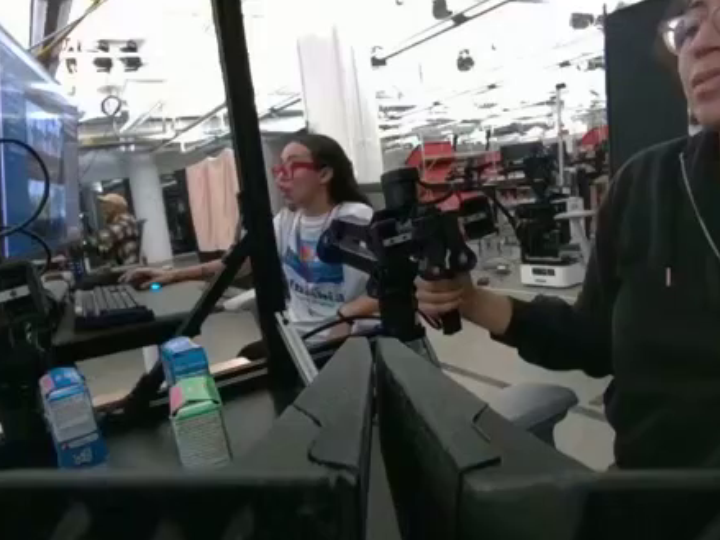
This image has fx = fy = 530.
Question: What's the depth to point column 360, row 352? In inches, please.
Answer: 3.8

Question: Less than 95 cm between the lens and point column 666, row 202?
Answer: Yep

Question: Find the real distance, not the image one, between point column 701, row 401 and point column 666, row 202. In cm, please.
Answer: 19.3

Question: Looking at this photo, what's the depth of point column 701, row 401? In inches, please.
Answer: 20.4

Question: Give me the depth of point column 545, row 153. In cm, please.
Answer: 418.5

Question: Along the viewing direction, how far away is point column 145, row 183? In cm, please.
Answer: 398.3

